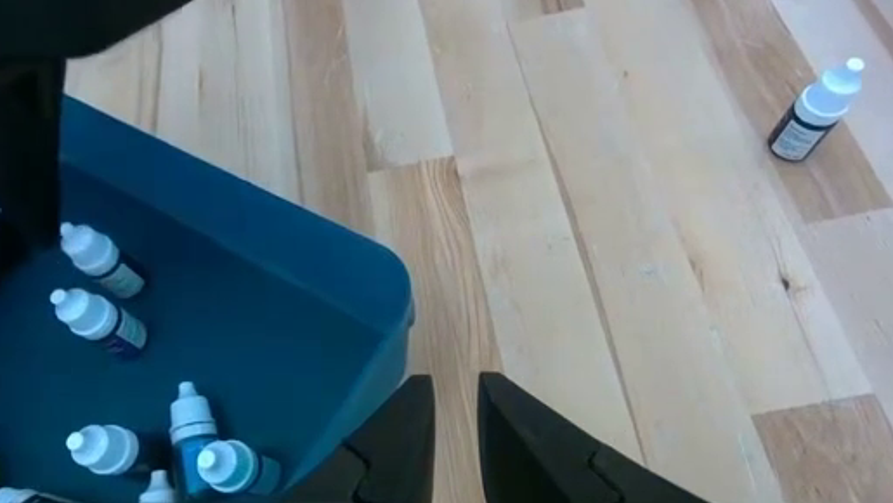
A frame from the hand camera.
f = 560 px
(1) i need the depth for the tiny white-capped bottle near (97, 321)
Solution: 22.3 centimetres
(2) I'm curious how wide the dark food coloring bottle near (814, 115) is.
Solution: 1.8 centimetres
